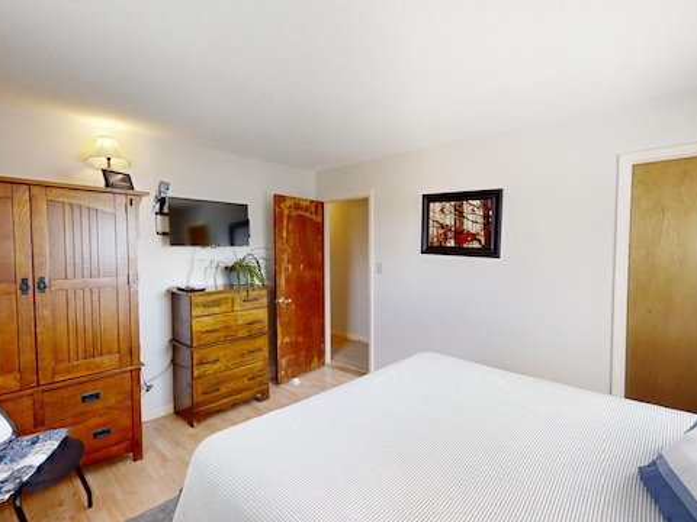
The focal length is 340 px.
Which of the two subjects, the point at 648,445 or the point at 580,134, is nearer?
the point at 648,445

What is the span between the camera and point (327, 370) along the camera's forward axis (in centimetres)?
399

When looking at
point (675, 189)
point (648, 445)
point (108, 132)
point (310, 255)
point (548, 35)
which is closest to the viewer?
point (648, 445)

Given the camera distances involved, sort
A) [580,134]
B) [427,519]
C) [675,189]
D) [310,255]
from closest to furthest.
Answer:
[427,519] → [675,189] → [580,134] → [310,255]

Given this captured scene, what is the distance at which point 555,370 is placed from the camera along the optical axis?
2367 mm

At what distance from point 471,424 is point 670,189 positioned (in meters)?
1.90

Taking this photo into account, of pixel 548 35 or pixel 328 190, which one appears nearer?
pixel 548 35

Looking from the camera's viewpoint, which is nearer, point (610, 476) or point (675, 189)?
point (610, 476)

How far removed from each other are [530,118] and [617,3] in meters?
1.17

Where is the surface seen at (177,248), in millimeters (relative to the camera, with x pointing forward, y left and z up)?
(3146, 1449, 109)

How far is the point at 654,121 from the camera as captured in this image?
6.29 feet

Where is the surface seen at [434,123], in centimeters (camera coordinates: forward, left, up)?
(250, -65, 102)

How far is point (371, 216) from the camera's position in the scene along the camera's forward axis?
3.58 metres

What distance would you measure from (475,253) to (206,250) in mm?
2406

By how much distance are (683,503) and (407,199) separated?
110 inches

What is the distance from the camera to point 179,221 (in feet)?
9.76

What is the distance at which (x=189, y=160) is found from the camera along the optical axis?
3187mm

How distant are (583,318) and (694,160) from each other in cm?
114

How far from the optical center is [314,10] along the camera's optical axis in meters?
1.33

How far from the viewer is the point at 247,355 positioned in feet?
10.3

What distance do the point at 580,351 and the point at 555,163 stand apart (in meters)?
1.35

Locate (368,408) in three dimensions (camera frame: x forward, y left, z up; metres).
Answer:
(1.50, -0.09, -0.64)

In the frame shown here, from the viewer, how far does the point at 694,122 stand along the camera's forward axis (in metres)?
1.78
